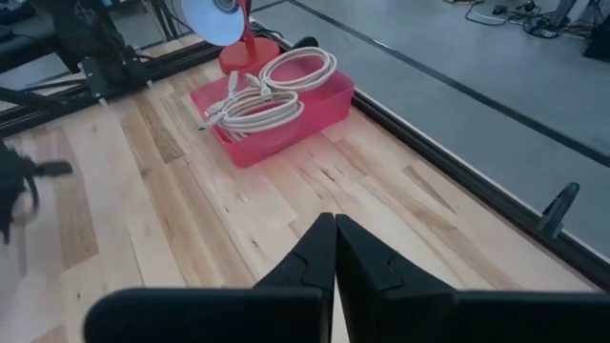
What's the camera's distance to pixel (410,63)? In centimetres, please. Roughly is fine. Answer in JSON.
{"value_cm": 236}
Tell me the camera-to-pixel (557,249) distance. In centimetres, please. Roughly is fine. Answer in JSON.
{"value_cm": 38}
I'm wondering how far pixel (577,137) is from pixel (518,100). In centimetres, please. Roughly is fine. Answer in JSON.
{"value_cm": 40}
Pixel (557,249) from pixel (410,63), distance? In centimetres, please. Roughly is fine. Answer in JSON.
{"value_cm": 225}
